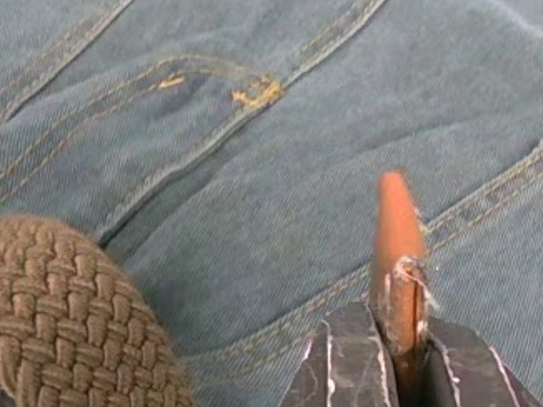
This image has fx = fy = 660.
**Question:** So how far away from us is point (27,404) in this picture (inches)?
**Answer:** 5.2 in

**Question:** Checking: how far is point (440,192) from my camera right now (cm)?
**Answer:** 21.6 cm

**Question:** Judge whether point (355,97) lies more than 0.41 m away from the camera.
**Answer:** No

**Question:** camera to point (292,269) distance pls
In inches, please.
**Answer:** 7.8 in

